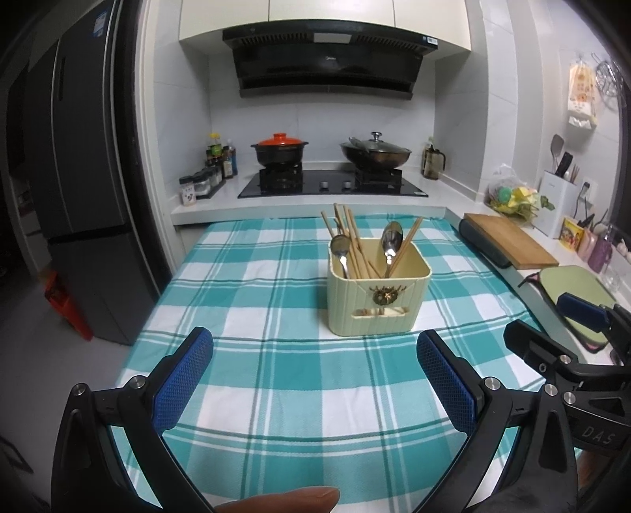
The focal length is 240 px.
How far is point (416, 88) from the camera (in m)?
1.02
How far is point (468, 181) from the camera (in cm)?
92.0
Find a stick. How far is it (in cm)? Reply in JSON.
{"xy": [419, 219], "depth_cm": 43.2}
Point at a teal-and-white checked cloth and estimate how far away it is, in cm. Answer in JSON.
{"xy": [292, 405], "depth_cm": 29.8}
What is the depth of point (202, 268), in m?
0.58
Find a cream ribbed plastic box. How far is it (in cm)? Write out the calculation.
Location: (362, 307)
Edges: (327, 292), (428, 286)
Size in the image = sqrt((428 - 327)^2 + (292 - 286)^2) = 101 px
Physical size: about 15.9 cm
Depth = focal length * physical size / size in the image = 240 * 15.9 / 101 = 37.8 cm
